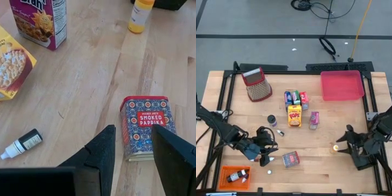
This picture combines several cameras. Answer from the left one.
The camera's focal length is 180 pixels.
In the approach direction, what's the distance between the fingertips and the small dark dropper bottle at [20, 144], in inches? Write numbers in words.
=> Three inches.
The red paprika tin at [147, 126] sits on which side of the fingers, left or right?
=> Right.
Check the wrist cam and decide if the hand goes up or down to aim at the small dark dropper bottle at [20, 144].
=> Down.
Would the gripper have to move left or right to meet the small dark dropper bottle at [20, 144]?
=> Left.
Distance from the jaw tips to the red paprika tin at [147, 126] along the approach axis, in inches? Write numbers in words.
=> Four inches.
